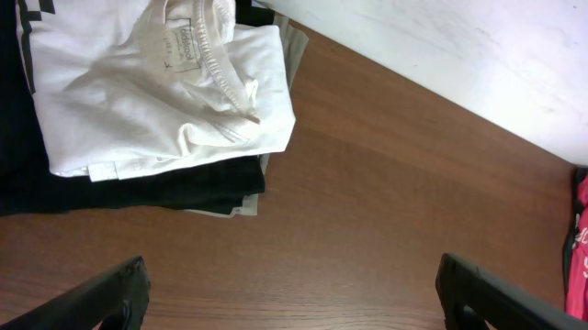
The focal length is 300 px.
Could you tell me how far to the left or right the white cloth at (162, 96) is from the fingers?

11.4 cm left

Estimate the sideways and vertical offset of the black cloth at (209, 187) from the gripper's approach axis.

9.1 cm left; 8.7 cm down

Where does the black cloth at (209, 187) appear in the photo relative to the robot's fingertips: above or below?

above

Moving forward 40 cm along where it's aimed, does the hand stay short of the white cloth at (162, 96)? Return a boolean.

false

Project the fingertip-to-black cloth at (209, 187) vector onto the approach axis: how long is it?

20.1 cm

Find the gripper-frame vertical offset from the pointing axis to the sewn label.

3.8 cm up

